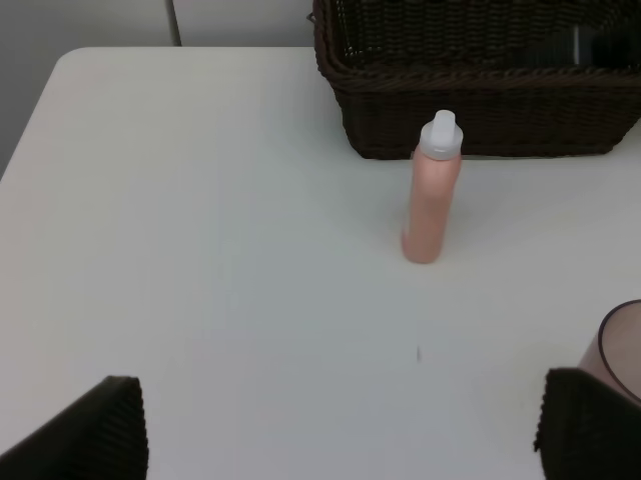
Query: Point [40, 231] is how far from the camera? No need to be exact.
Result: The depth is 486 millimeters.
Query: How far back from the lens is point [167, 88]? No need to be exact.
Result: Depth: 611 millimeters.
Query: Depth of point [261, 187] from the viewer? No need to be exact.
Result: I'd estimate 521 millimeters.
Query: How far does point [318, 95] lie from the point of view of this shot? No need to be exact.
Result: It's roughly 606 millimeters from the lens.
Query: Roughly how far is point [261, 187] from point [35, 334] in the actual scene? No need to be exact.
Result: Somewhere around 208 millimeters.
Query: distance from point [240, 237] to point [235, 120]? No need to be exact.
Result: I get 148 millimeters.
